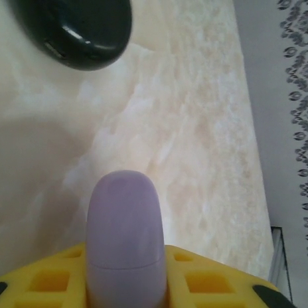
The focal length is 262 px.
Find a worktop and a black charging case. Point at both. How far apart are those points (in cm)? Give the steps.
Worktop: pixel (185, 146), depth ≈ 17.9 cm
Black charging case: pixel (76, 30), depth ≈ 8.3 cm
Offset in the image plane ≈ 6.5 cm
Depth offset = 17.9 - 8.3 = 9.6 cm
Total distance = sqrt(offset in the image plane^2 + depth offset^2) = sqrt(6.5^2 + 9.6^2) = 11.6 cm
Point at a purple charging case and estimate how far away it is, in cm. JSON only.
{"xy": [122, 219], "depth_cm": 6.3}
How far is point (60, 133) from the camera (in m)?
0.098
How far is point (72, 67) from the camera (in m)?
0.097
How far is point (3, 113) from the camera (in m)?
0.081
